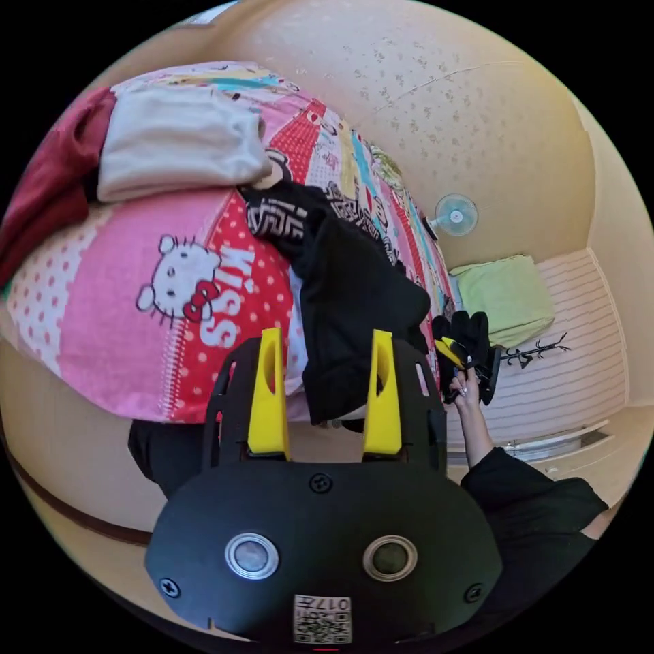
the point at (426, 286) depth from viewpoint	33 in
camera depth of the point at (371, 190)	27 in
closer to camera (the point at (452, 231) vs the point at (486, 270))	The point at (452, 231)
